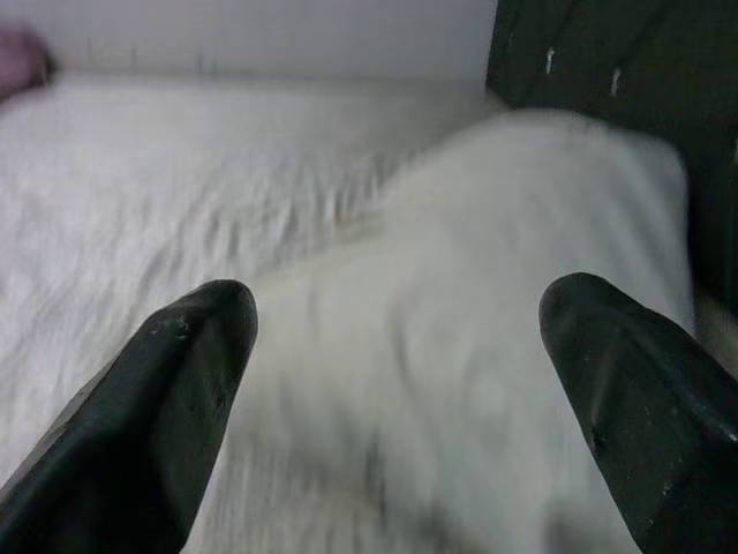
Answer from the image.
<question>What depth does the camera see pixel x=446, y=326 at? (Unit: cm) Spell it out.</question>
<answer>twenty-nine centimetres</answer>
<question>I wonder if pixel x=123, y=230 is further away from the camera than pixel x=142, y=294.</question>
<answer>yes</answer>
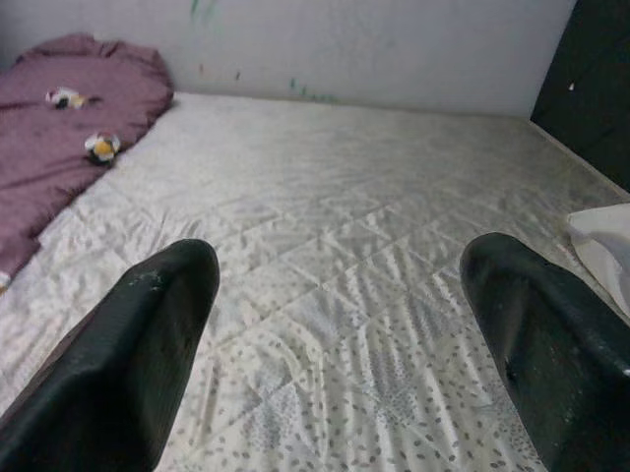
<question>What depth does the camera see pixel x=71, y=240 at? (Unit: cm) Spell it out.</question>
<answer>sixty-eight centimetres</answer>
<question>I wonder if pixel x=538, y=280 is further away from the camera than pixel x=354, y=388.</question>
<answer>no</answer>
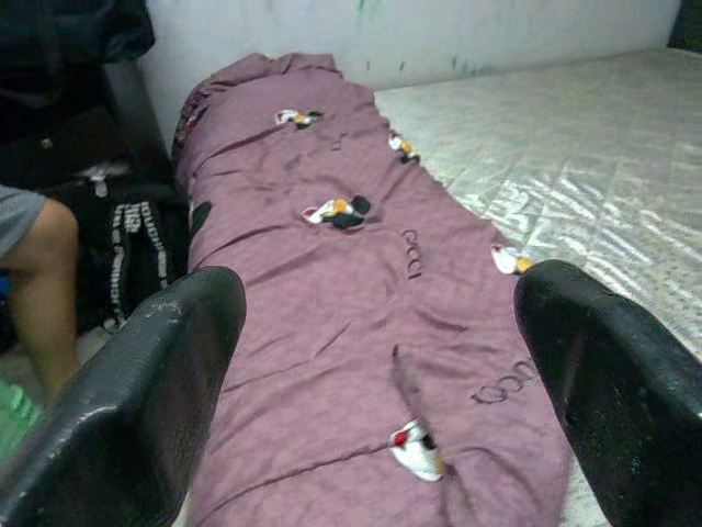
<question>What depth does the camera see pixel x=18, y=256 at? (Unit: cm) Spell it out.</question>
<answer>seventy-seven centimetres</answer>
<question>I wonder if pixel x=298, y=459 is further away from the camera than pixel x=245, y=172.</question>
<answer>no</answer>
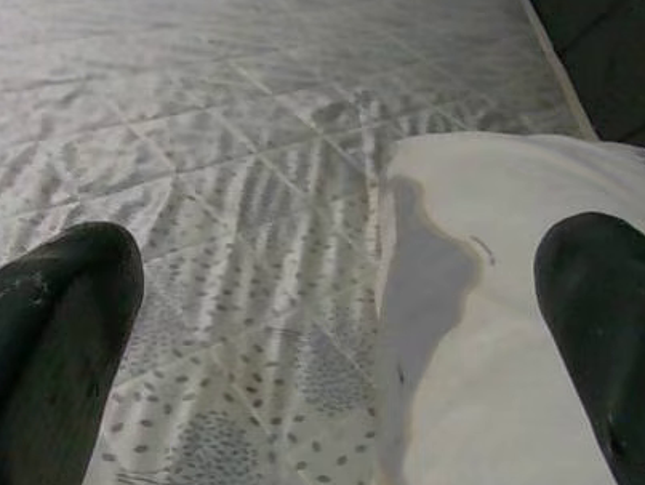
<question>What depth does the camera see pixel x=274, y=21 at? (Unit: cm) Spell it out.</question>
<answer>ninety-three centimetres</answer>
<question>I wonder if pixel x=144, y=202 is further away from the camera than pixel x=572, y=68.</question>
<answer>no</answer>
